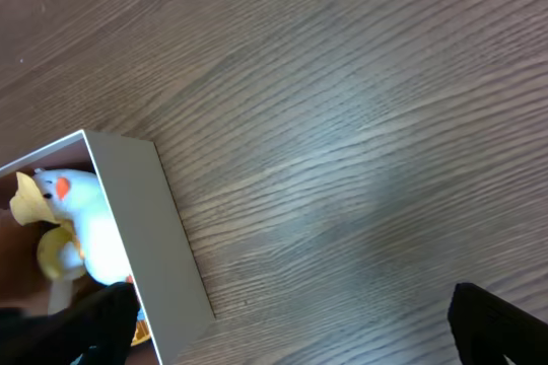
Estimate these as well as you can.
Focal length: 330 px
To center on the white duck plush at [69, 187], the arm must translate left.
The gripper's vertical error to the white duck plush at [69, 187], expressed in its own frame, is 53 millimetres down.
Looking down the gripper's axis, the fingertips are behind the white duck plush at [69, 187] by 186 millimetres.
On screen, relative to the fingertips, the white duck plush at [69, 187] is higher.
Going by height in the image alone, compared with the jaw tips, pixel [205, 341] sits lower.
